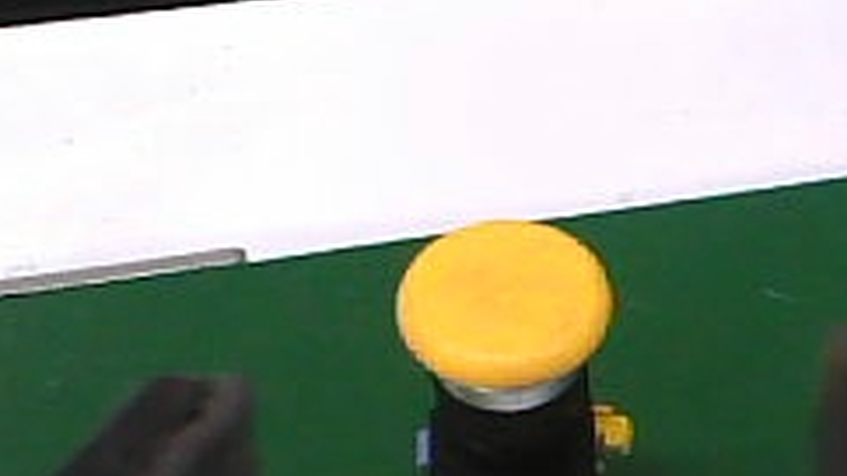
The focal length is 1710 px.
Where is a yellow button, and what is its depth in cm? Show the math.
Pixel: (509, 299)
Edges: (397, 304), (610, 304)
Size in the image = 610 - 397 = 213 px
Actual size ≈ 3.8 cm
Distance from the camera = focal length * actual size / size in the image = 1710 * 3.8 / 213 = 30.5 cm
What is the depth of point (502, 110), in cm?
55.0
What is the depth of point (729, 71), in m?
0.560
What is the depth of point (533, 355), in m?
0.294
